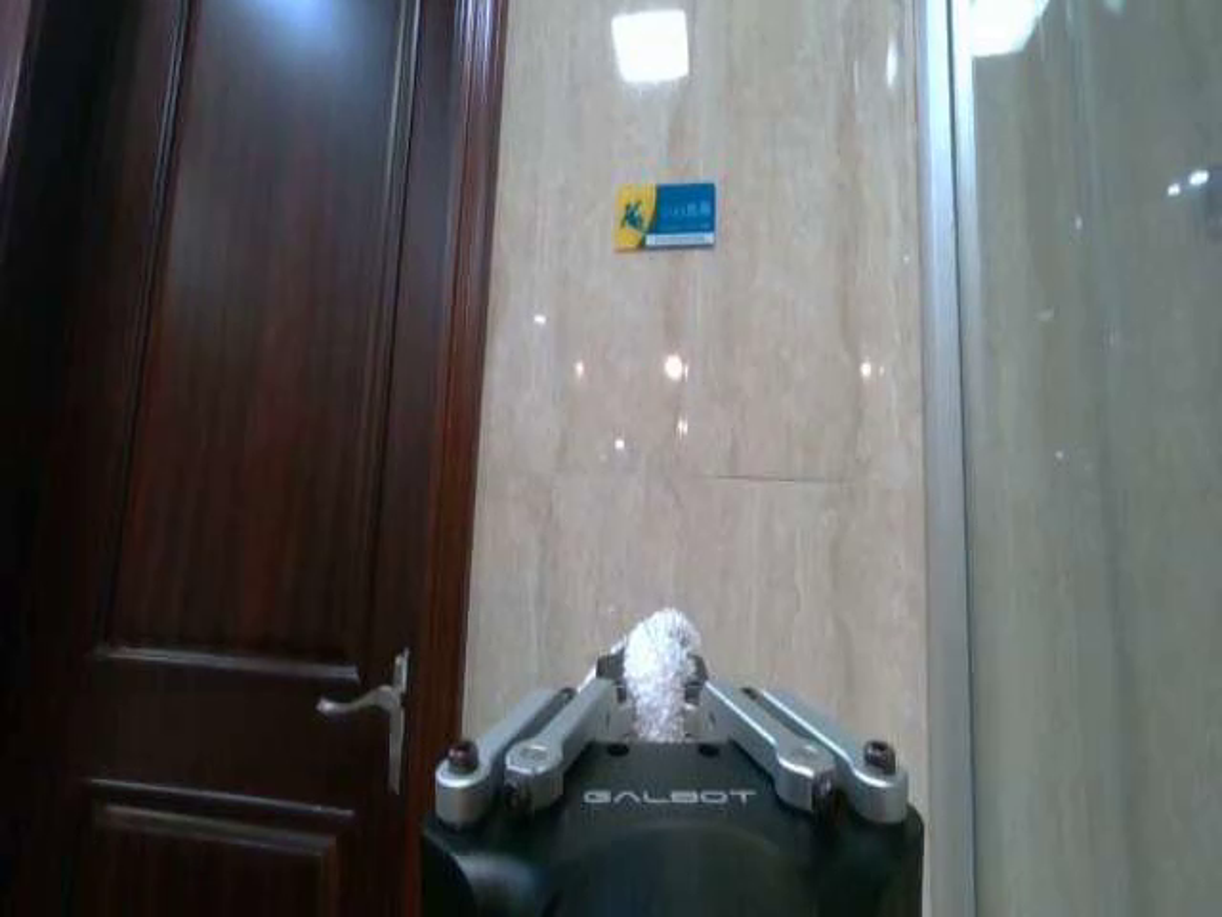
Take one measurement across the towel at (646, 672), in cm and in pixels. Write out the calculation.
True size ≈ 2.1 cm
Opposite edges: (622, 671), (689, 676)
Apparent size = √((689 − 622)² + (676 − 671)²) = 67 px
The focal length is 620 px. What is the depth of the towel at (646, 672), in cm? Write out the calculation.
Depth = focal length × true size / apparent size = 620 × 2.1 / 67 = 19.4 cm
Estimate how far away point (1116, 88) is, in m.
0.70
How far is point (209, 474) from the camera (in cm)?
92.2
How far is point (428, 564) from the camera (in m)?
0.73
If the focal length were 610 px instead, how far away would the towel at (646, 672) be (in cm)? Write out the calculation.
Depth = focal length × true size / apparent size = 610 × 2.1 / 67 = 19.1 cm
